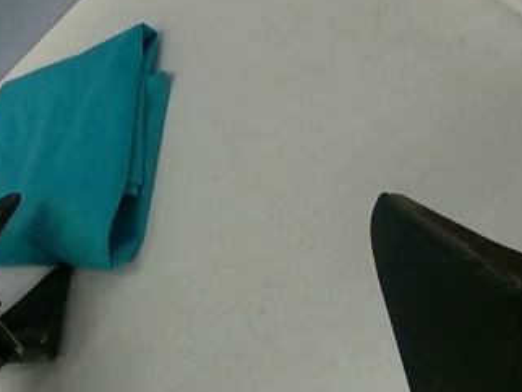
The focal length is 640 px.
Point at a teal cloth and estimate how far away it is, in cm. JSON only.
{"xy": [73, 128], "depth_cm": 56.9}
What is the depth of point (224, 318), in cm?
43.5
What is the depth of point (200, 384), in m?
0.427
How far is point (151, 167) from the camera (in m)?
0.524
